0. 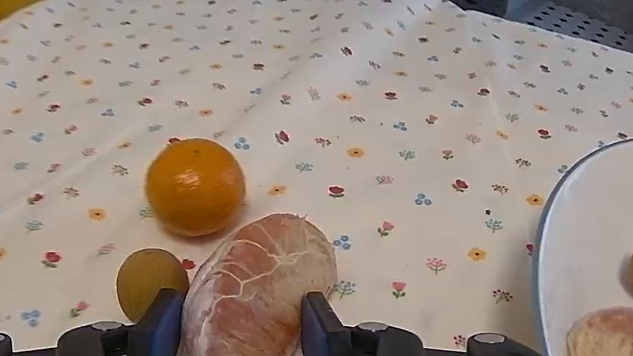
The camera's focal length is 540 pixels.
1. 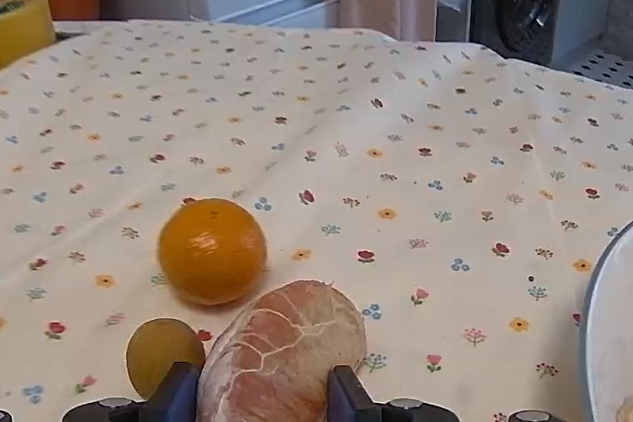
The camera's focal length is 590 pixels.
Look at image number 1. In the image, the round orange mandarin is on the left.
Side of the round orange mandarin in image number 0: left.
